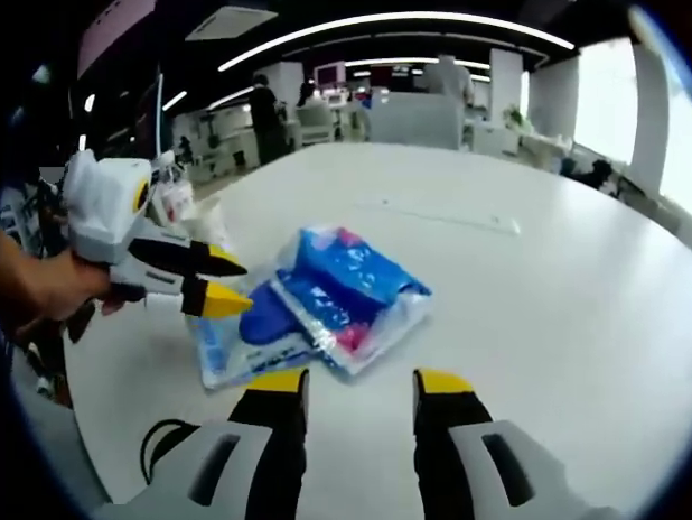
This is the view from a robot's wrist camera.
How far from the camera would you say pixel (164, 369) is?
Approximately 17.5 centimetres

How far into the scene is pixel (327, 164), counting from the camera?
Approximately 66.8 centimetres

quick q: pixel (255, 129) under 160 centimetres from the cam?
No

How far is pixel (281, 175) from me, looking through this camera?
Approximately 63.2 centimetres

